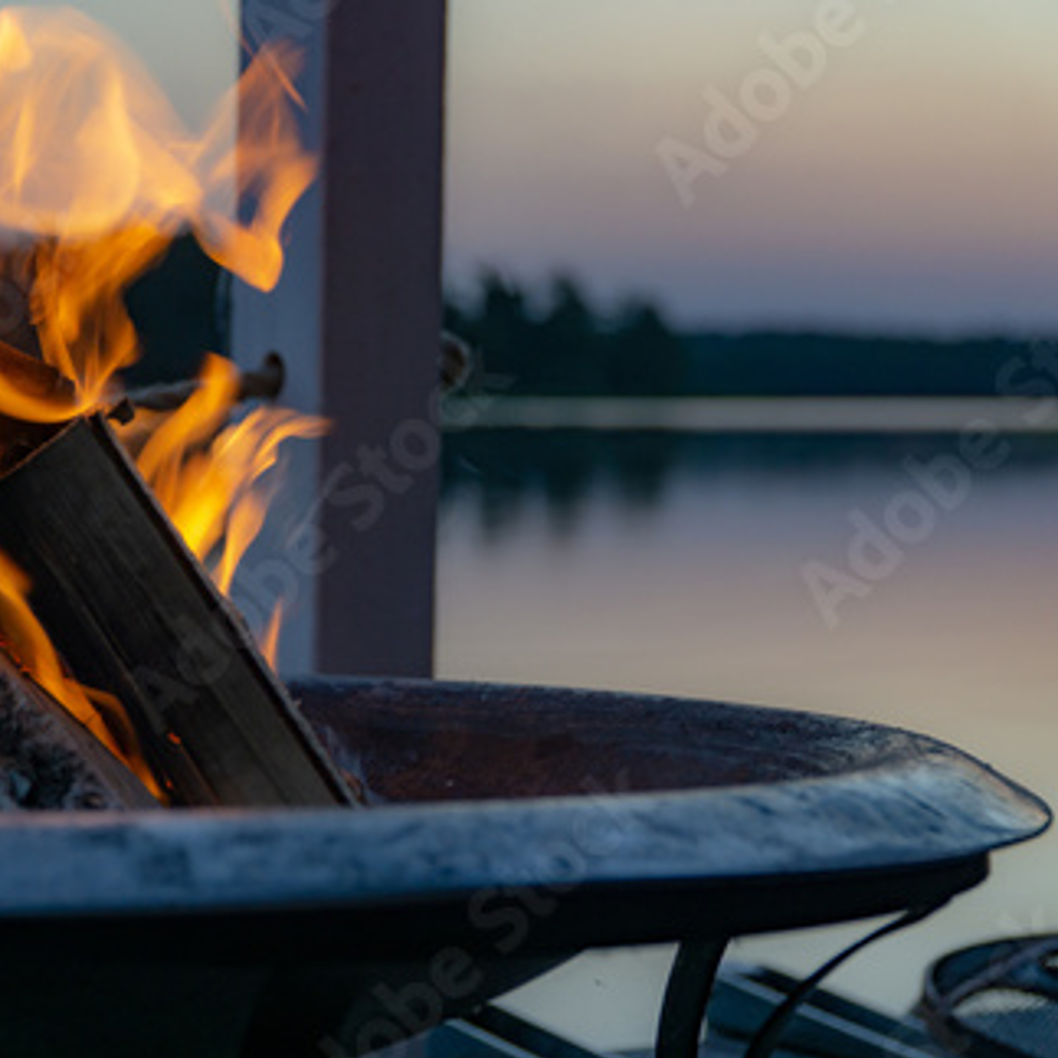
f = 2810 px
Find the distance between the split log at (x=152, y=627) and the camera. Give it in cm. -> I'd say 163.9 cm.
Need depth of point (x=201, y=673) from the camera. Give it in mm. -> Its depth is about 1634 mm.
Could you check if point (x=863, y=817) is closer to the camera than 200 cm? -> yes
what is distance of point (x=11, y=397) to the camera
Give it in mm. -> Around 1697 mm.
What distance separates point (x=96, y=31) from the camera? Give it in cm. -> It's about 193.9 cm away.
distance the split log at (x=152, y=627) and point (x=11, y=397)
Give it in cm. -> I'd say 17.3 cm.
